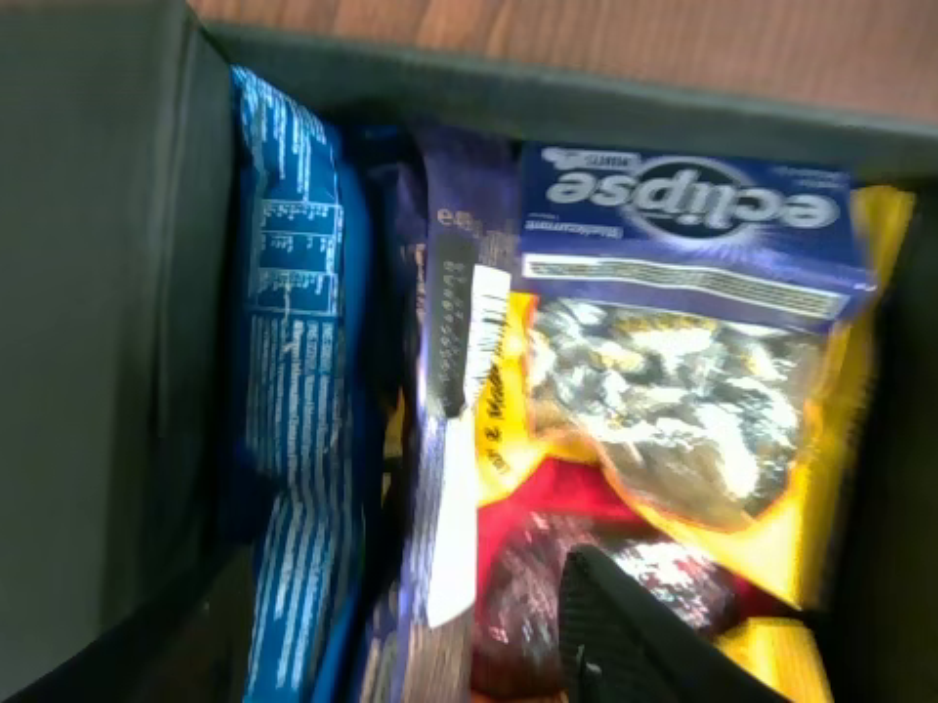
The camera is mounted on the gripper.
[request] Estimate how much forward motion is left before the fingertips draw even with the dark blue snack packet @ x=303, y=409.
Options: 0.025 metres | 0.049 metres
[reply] 0.049 metres
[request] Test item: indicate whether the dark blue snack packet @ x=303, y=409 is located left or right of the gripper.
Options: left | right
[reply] left
